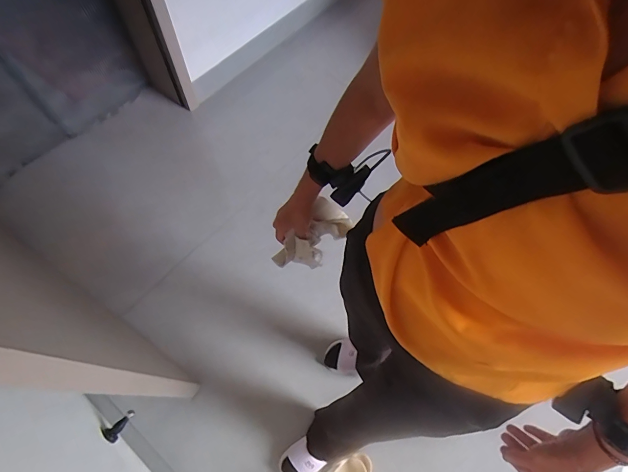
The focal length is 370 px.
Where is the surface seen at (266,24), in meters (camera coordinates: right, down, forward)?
(-0.218, -0.967, 1.695)

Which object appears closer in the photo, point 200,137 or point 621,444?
point 621,444

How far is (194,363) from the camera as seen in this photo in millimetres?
1143

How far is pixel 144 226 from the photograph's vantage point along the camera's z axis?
1587 millimetres

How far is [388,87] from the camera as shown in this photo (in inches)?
9.89

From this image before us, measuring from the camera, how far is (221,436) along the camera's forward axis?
106.2 cm

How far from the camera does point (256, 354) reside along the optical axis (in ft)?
3.91

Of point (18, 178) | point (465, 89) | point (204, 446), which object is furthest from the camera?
point (18, 178)

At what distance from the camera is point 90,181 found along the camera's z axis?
1.51m

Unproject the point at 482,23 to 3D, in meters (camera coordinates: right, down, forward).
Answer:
(0.086, -0.108, 0.189)

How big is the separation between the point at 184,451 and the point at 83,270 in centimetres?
75.3

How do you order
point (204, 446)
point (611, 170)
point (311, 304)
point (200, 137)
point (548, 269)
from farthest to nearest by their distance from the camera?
point (200, 137)
point (311, 304)
point (204, 446)
point (548, 269)
point (611, 170)

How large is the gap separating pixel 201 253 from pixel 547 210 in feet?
4.06

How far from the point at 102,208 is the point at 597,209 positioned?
164.7 cm

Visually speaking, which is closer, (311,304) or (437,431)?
(437,431)

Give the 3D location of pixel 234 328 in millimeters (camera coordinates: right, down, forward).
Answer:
(-262, 304, 1216)

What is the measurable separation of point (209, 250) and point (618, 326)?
49.21 inches

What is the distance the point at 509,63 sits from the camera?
17.6cm

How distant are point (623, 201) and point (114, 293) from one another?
147.1cm

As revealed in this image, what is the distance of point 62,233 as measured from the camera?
54.33 inches

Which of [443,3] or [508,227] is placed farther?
[508,227]

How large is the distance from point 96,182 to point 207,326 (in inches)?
31.74

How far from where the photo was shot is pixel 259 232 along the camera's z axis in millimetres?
1402
